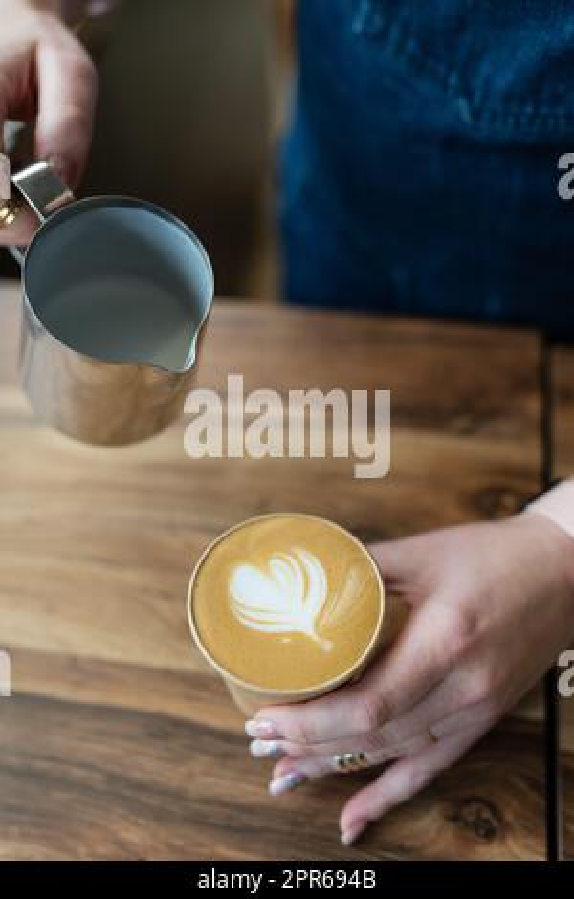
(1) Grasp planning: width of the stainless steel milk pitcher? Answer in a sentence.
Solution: The width of the stainless steel milk pitcher is 8.0 cm.
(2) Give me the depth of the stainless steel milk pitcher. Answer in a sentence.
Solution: The z-distance from the camera to the stainless steel milk pitcher is 69.4 cm.
